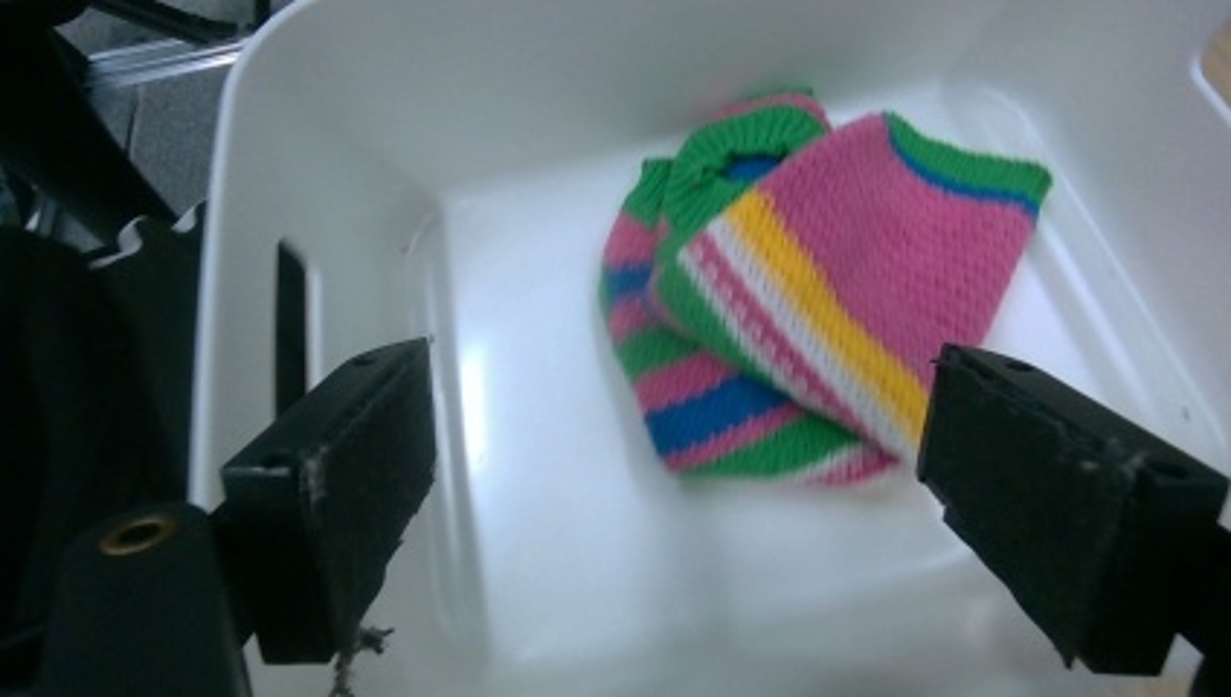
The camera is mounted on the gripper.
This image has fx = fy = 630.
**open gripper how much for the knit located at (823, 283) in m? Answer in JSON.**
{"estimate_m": 0.113}

